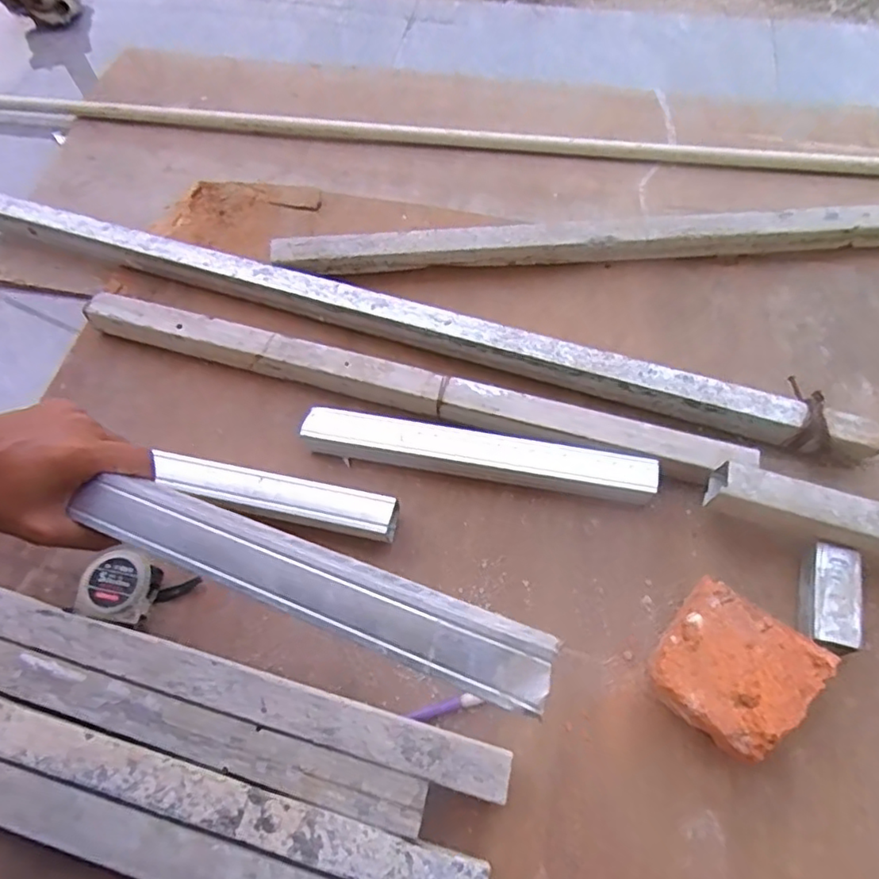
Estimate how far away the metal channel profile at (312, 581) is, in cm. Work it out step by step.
Endpoints: (79, 493), (551, 681)
Real span ≈ 28.8 cm
Span in the image = √((551 - 79)² + (681 - 493)²) = 508 px
Focal length ≈ 600 px
Depth = focal length × real span / span in the image = 600 × 28.8 / 508 = 34.0 cm
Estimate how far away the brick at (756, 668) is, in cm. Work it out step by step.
Endpoints: (665, 629), (806, 717)
Real span ≈ 13.5 cm
Span in the image = √((806 - 665)² + (717 - 629)²) = 166 px
Depth = focal length × real span / span in the image = 600 × 13.5 / 166 = 48.8 cm
